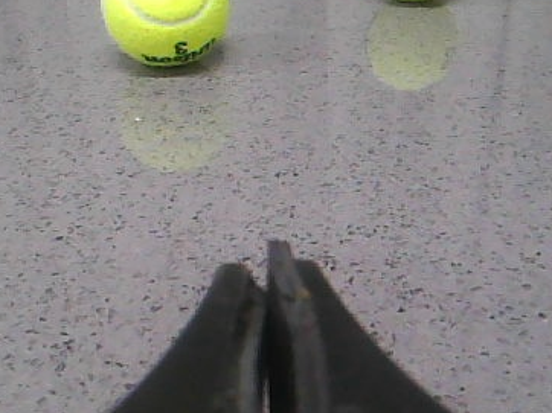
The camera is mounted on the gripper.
- point-to-point distance the surface at <446, 211>–the surface at <529, 125>: 0.088 m.
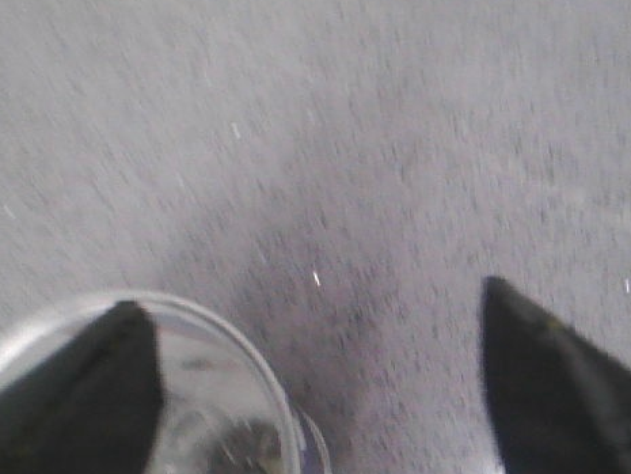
- point-to-point distance the surface at <110, 455>–the surface at <348, 19>: 0.351 m.
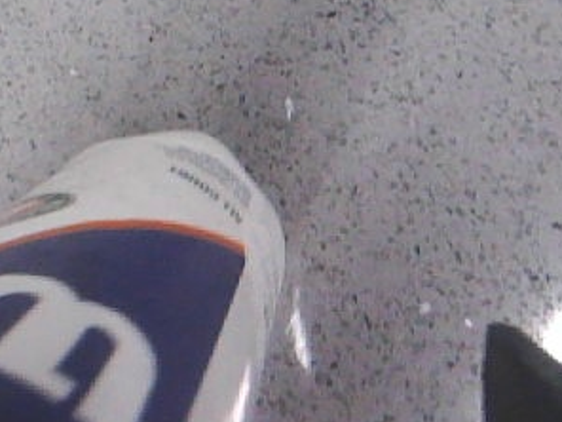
- point-to-point distance the surface at <219, 345>–the surface at <61, 308>: 0.033 m.
